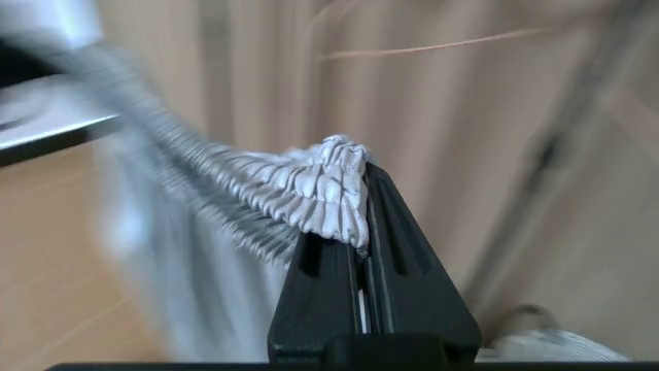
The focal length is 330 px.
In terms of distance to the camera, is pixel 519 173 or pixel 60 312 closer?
pixel 519 173

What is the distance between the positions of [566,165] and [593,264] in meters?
0.201

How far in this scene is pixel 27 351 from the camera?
942 mm

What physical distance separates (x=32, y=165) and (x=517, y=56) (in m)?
2.098

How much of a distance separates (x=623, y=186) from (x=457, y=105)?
11.96 inches

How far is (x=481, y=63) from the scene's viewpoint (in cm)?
60.6

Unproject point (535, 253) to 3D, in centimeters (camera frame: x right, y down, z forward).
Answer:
(43.2, 14.5, 69.5)

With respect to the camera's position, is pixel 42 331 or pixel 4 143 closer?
pixel 42 331

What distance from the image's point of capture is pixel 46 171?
1593 mm

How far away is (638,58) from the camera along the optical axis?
18.82 inches

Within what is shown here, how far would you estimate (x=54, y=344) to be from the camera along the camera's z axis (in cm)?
96.5

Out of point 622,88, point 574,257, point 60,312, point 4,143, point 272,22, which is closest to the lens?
point 622,88

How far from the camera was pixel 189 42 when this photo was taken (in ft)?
3.496

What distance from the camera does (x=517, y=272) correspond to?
0.742 metres

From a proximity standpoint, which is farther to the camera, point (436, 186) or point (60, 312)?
point (60, 312)

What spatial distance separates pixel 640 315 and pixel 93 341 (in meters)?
1.357

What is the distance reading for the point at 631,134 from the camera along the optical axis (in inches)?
20.38

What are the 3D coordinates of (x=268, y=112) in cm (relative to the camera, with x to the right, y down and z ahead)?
(-19.0, -21.9, 101.8)

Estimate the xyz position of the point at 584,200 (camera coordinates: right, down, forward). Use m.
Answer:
(0.459, 0.029, 0.596)

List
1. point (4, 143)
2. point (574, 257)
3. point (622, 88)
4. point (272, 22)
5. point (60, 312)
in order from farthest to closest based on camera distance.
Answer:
1. point (4, 143)
2. point (60, 312)
3. point (272, 22)
4. point (574, 257)
5. point (622, 88)

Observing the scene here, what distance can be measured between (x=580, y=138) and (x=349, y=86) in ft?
1.552

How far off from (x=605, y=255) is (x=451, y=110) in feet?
1.260

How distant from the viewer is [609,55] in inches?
19.51
